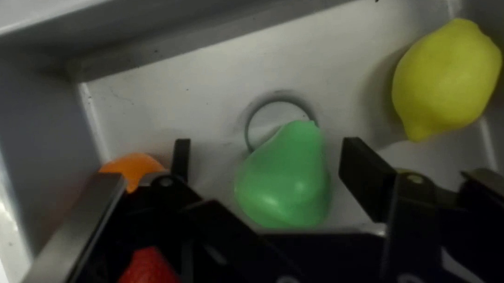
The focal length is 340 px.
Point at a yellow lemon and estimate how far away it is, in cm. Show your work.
Position in the image: (446, 81)
Edge pixels: (421, 38), (471, 123)
Span in the image = √((471 − 421)² + (123 − 38)²) = 99 px
Actual span ≈ 4.0 cm
Distance from the camera = focal length × actual span / span in the image = 340 × 4.0 / 99 = 13.7 cm
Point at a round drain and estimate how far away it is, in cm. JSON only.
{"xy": [270, 123], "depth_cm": 17.1}
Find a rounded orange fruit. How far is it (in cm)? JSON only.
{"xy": [132, 167], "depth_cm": 15.9}
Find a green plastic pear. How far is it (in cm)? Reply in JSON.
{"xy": [287, 181], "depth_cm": 13.7}
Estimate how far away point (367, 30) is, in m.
0.163
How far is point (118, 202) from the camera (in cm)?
10.8
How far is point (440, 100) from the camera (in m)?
0.135
